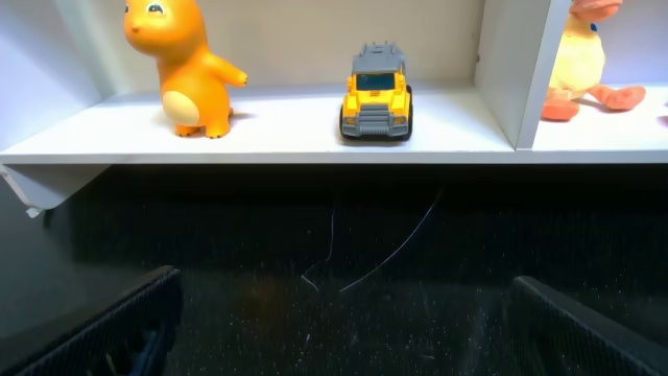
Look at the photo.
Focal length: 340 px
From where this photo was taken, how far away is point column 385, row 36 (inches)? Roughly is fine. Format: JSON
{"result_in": 17}
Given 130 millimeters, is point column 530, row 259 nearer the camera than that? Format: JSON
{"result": false}
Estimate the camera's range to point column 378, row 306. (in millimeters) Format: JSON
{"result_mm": 273}
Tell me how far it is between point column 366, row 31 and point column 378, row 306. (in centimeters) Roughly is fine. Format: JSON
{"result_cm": 33}
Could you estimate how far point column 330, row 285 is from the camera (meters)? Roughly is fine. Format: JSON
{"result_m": 0.29}
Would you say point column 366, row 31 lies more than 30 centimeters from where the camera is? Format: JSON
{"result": true}
